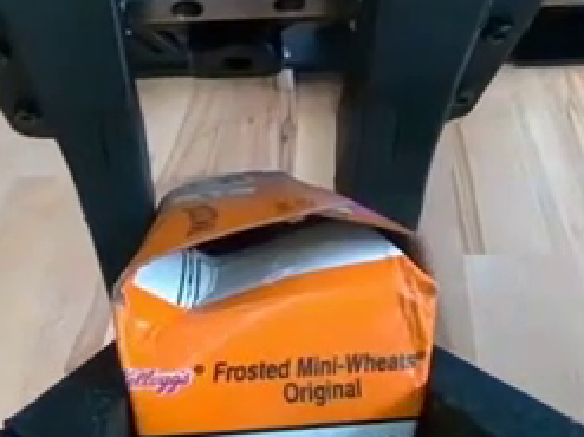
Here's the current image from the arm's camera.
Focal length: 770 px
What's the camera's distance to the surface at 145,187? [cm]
12.7 centimeters
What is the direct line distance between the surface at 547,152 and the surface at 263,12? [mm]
344 millimeters
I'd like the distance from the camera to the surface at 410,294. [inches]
3.5 inches
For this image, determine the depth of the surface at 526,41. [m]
0.179 meters
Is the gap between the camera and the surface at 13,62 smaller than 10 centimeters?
nope
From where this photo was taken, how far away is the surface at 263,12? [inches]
6.0 inches
